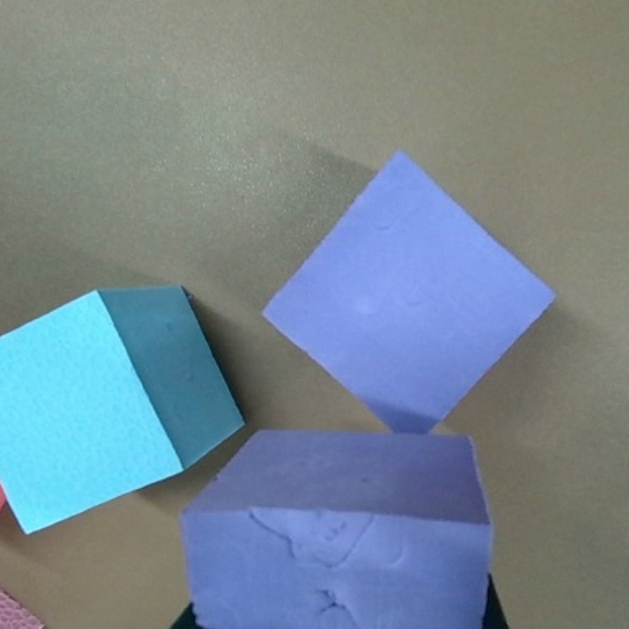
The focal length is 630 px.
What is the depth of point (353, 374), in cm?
18.3
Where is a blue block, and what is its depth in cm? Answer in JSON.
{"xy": [99, 399], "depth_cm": 19.0}
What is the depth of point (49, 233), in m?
0.24
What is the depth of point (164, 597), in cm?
26.6
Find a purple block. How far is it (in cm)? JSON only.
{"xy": [338, 548], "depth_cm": 12.0}
